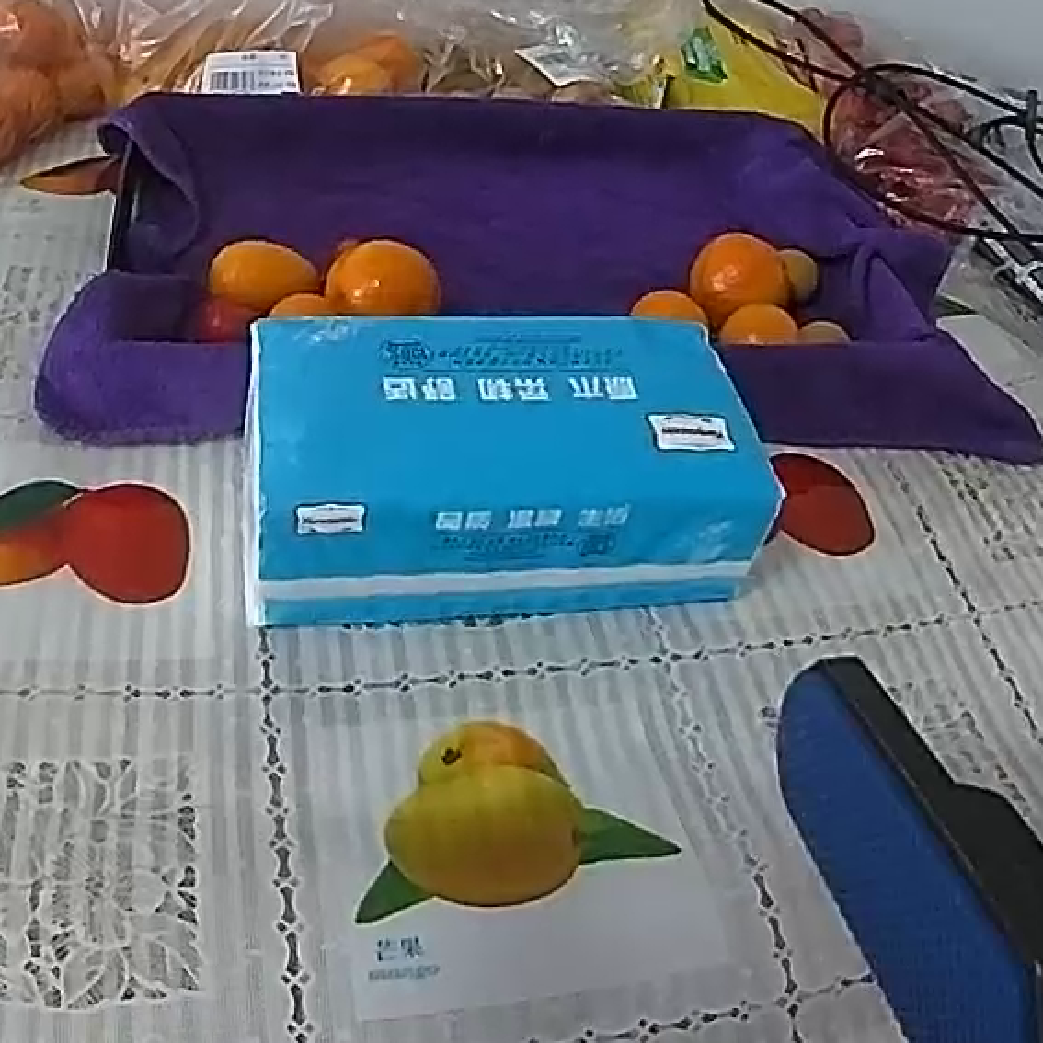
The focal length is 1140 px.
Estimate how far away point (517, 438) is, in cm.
32.5
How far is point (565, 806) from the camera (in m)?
0.29
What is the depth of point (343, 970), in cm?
24.9
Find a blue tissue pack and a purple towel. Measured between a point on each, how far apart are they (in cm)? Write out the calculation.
Blue tissue pack: at (431, 462), depth ≈ 31.6 cm
Purple towel: at (534, 205), depth ≈ 54.5 cm
Offset across the image ≈ 12.1 cm
Depth offset = 54.5 − 31.6 = 22.9 cm
Total distance = √(offset across the image² + depth offset²) = √(12.1² + 22.9²) = 25.9 cm
